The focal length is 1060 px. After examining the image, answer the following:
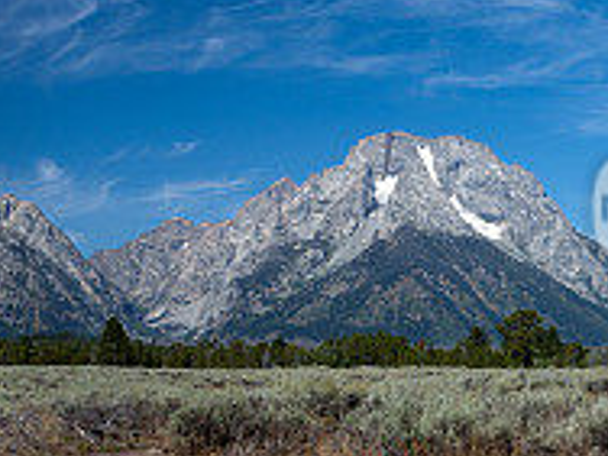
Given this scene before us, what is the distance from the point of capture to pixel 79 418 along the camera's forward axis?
968 inches

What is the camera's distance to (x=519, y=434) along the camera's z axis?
68.8 ft

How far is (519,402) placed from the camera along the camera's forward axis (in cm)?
2338

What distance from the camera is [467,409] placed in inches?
856

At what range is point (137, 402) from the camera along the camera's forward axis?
26634 mm

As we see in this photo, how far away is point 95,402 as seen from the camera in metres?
25.6

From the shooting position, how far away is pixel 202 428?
22364 millimetres

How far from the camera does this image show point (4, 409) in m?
25.2

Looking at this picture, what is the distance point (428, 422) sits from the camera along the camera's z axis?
825 inches
